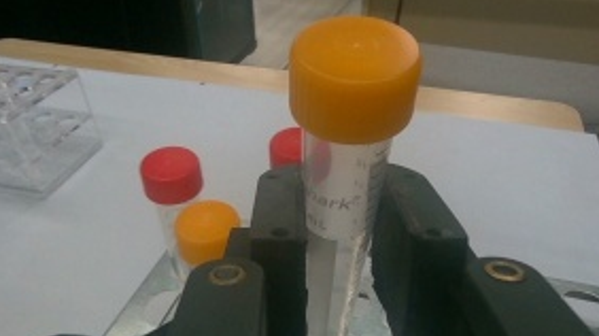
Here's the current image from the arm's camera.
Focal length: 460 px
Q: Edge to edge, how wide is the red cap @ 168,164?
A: 19 millimeters
